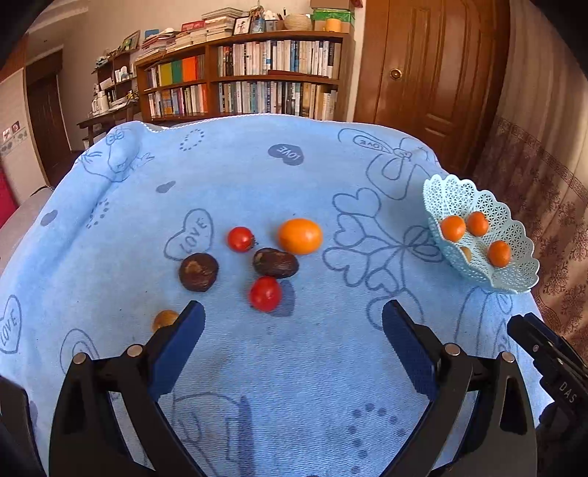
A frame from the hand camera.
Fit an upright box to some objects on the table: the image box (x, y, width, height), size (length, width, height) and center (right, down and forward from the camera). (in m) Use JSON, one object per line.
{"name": "red cherry tomato", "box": [249, 276, 33, 36], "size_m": [0.026, 0.023, 0.022], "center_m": [-0.023, 0.049, 0.182]}
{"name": "dark brown date", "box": [179, 253, 40, 39], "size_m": [0.036, 0.034, 0.019], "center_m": [-0.087, 0.033, 0.193]}
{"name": "dark brown date", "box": [253, 248, 46, 30], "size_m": [0.038, 0.024, 0.026], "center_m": [-0.017, 0.026, 0.201]}
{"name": "red cherry tomato", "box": [227, 226, 28, 26], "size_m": [0.026, 0.019, 0.017], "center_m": [-0.053, 0.003, 0.224]}

